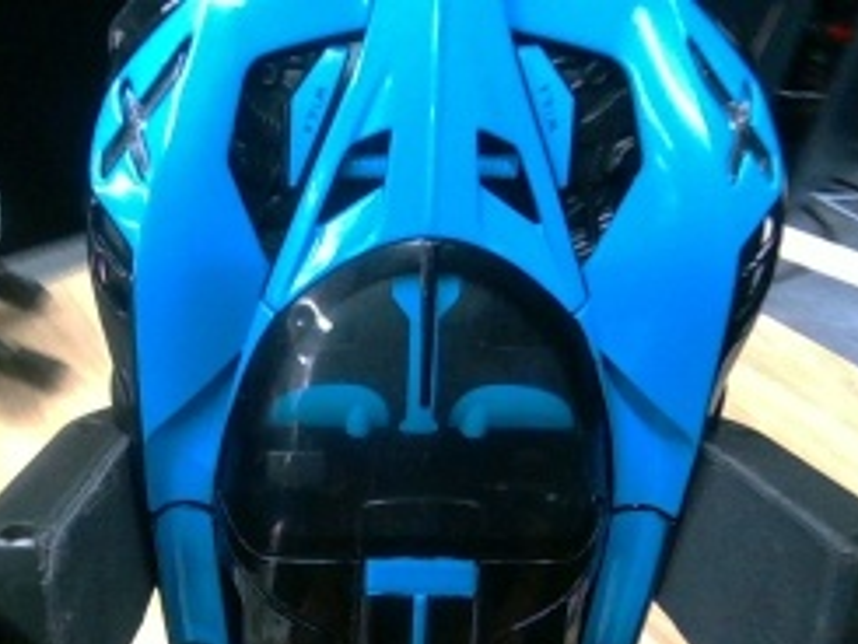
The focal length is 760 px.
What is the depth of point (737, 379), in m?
0.521
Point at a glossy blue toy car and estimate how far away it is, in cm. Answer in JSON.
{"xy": [443, 194], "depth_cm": 6.9}
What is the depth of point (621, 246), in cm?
7.2
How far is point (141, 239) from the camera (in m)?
0.072
